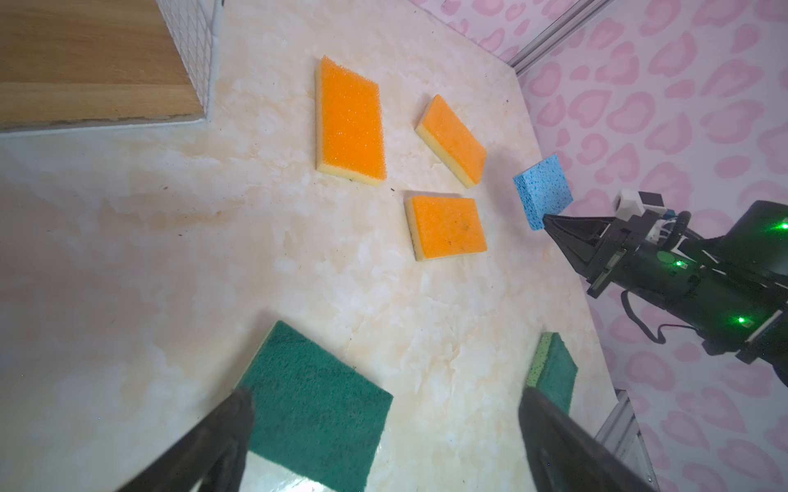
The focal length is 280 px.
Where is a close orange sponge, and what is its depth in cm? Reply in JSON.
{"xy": [441, 130], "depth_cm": 37.4}
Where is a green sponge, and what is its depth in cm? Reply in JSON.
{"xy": [321, 411], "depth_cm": 19.5}
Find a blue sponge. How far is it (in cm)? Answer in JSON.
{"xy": [543, 187], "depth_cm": 39.3}
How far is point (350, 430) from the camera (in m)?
0.20
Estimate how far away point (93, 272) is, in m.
0.16
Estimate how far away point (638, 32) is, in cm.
52.5
